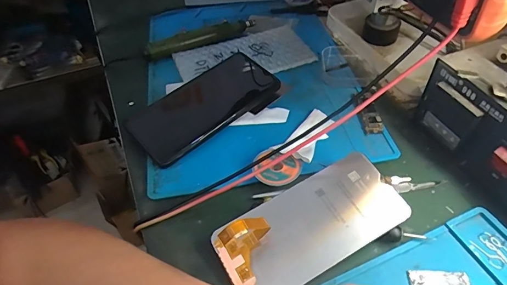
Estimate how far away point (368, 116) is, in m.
0.385
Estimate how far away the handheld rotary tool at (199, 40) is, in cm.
47.9
